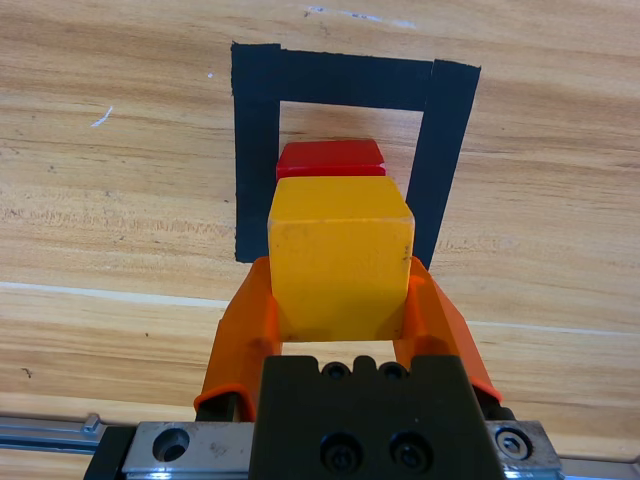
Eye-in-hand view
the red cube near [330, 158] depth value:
15 cm
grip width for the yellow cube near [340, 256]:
4 cm
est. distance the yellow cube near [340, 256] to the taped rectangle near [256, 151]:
9 cm
